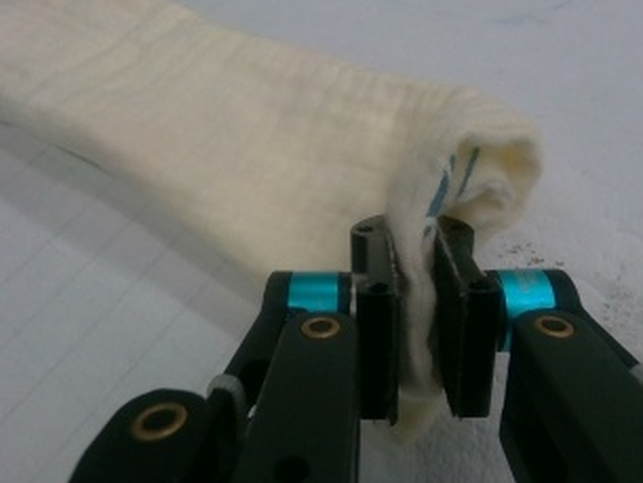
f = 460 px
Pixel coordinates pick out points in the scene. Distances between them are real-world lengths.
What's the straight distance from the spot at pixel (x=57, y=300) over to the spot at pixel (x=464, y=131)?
~4.9 inches

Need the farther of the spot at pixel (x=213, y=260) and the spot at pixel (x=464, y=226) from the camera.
The spot at pixel (x=213, y=260)

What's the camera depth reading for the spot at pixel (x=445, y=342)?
~3.2 inches

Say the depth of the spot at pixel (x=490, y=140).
~3.8 inches

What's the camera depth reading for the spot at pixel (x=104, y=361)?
~5.1 inches

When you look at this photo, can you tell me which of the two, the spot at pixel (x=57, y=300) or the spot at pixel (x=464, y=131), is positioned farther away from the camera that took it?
The spot at pixel (x=57, y=300)

